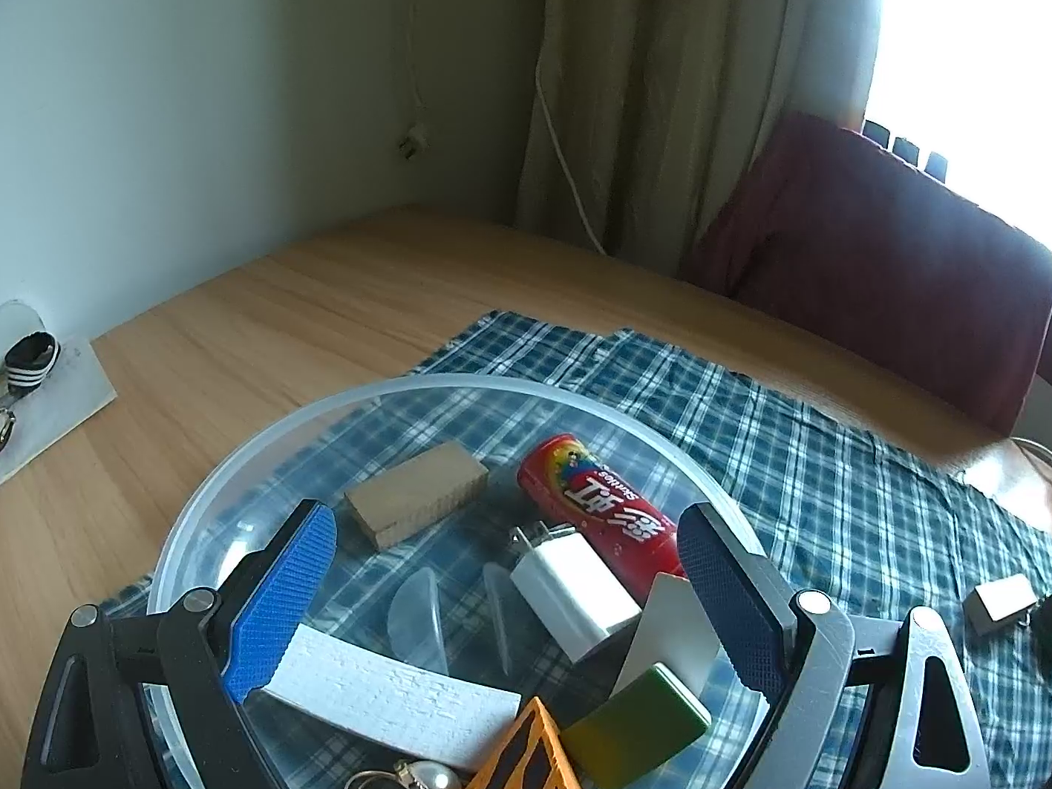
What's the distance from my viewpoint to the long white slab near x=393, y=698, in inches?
4.4 in

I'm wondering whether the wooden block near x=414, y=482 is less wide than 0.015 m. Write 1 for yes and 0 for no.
0

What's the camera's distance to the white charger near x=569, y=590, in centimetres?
13.9 cm

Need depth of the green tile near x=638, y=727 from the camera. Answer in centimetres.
9.6 cm

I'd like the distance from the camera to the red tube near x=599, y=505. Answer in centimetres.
17.0 cm

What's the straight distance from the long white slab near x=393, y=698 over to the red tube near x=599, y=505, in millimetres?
104 mm

